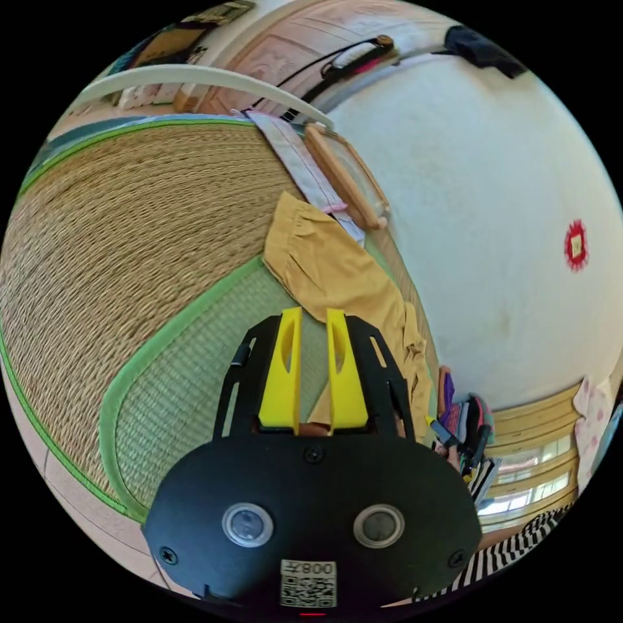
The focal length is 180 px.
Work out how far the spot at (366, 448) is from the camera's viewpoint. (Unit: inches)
Roughly 1.9 inches
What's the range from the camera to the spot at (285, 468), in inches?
Roughly 1.7 inches
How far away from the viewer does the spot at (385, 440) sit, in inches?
Roughly 1.9 inches
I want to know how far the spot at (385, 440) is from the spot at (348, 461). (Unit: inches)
Roughly 0.6 inches
